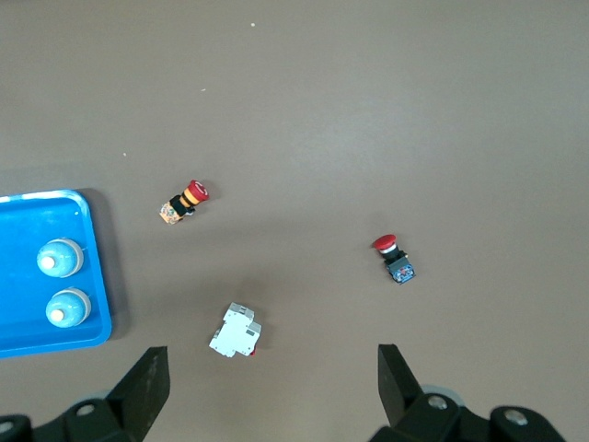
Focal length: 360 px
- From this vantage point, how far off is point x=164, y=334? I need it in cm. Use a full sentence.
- The range from the camera to point x=164, y=334 is 62.2 cm.
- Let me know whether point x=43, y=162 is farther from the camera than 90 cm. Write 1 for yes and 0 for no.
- 0
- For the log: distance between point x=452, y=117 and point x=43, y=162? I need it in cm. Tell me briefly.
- Straight-line distance, point x=452, y=117 to point x=43, y=162: 67.6 cm.
